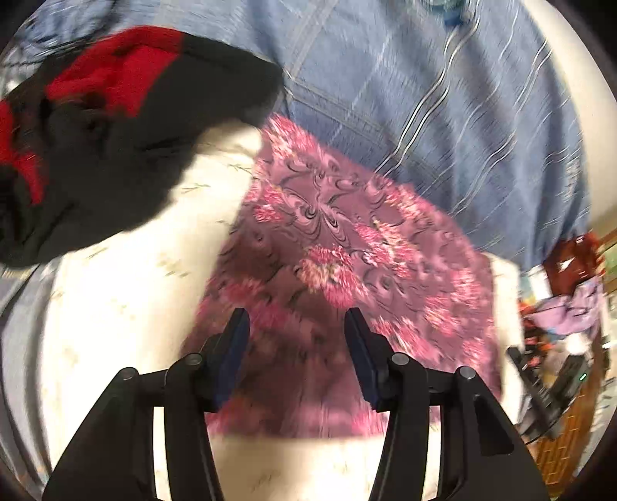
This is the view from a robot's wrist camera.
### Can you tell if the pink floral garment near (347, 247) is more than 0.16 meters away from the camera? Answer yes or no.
yes

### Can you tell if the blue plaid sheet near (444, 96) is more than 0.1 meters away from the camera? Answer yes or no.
yes

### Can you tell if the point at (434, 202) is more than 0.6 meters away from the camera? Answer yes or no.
no

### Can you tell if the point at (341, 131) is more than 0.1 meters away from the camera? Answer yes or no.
yes

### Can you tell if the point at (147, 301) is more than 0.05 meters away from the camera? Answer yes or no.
yes

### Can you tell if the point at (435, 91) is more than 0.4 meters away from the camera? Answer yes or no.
no

